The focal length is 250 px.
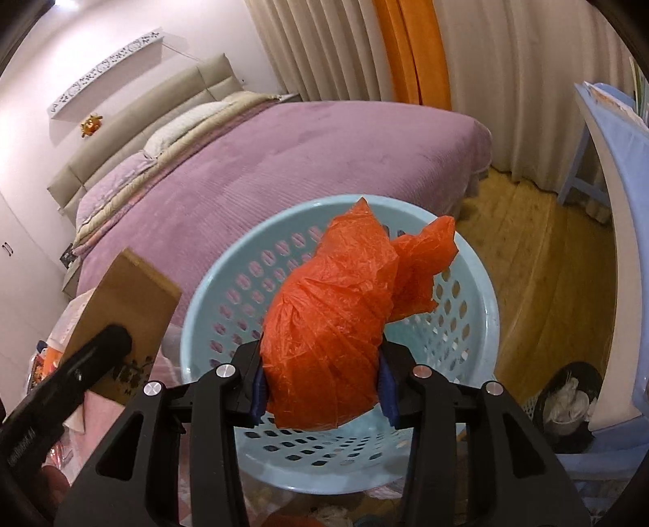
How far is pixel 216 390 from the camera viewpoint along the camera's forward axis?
0.07 meters

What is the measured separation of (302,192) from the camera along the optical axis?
614mm

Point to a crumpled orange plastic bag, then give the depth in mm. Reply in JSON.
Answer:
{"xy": [332, 325], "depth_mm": 88}

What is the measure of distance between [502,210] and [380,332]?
1.34 m

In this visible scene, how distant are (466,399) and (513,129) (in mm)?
1533

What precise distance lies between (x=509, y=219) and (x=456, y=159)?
62.1 cm

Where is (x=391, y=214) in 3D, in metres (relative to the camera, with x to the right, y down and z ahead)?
(0.066, -0.048, 0.236)

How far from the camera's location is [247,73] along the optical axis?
1.79 m

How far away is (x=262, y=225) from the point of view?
0.872 ft

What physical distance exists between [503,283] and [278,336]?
103.3cm

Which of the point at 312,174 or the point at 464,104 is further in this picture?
the point at 464,104

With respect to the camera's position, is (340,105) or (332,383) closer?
(332,383)

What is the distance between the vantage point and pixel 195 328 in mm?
209

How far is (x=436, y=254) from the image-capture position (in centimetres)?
11.7

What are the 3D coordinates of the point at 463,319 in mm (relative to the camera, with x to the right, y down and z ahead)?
(113, 45, 178)

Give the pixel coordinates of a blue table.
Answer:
(621, 170)

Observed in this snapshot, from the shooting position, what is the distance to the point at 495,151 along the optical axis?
113.3 cm

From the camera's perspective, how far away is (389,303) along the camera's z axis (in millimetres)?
100
